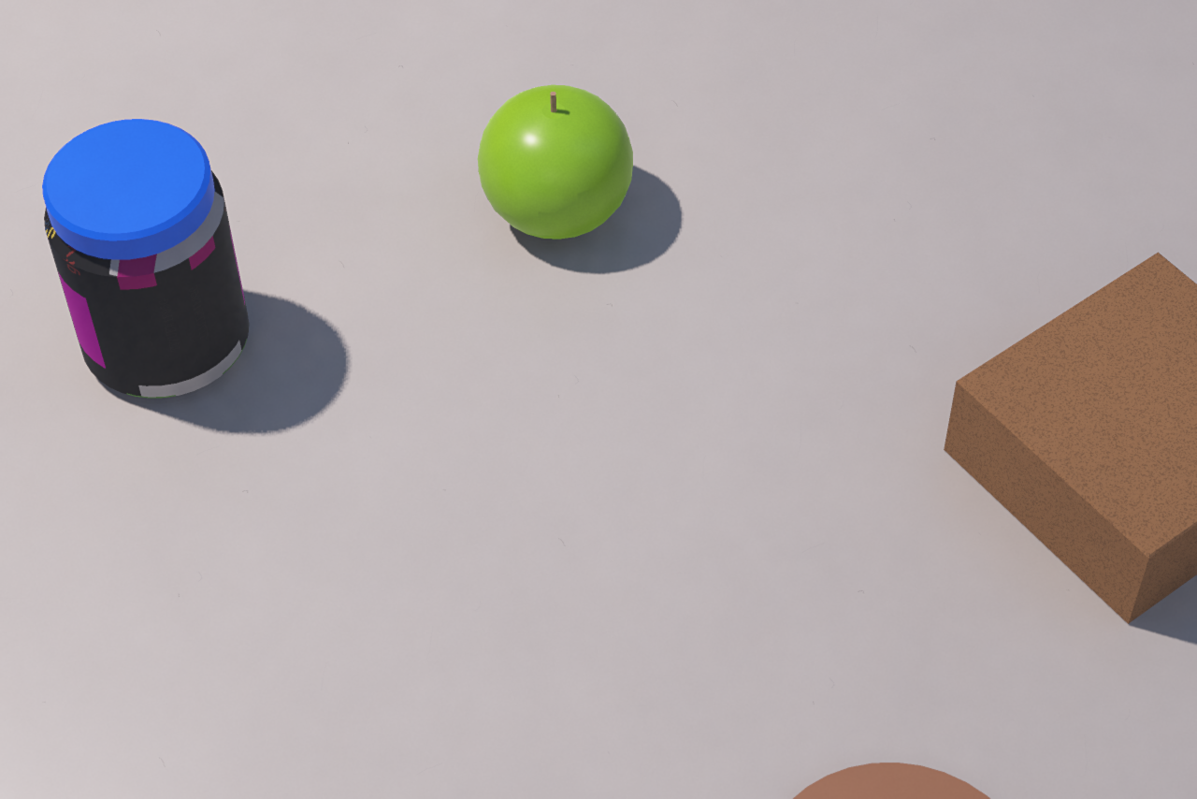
| the box at (1097,435) depth from viewpoint | 886 mm |
| the surface at (37,184) or the jar at (145,257) in front | The jar at (145,257) |
| the surface at (87,282) camera range | 902 mm |
| lens-to-surface at (944,776) distance | 844 mm |
| the surface at (213,446) range from camera | 946 mm |
| distance the jar at (145,257) to the box at (1097,435) | 377 mm |
| depth reading for the surface at (571,184) | 971 mm |
